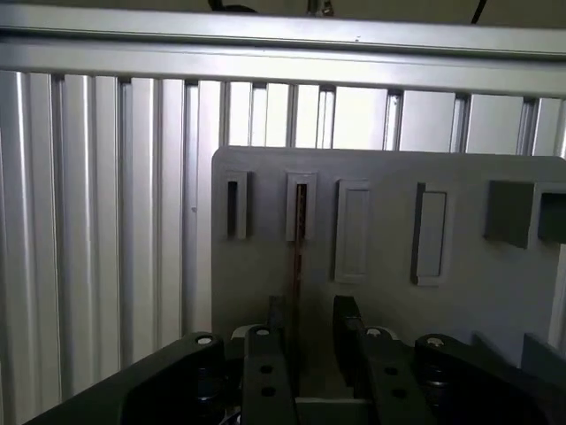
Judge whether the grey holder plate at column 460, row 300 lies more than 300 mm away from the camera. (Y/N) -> N.
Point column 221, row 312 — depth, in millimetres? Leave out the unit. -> 213
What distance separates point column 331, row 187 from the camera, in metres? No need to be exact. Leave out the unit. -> 0.20
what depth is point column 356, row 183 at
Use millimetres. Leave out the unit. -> 194
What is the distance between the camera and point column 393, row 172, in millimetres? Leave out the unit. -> 199
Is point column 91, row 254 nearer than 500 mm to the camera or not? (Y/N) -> Y.
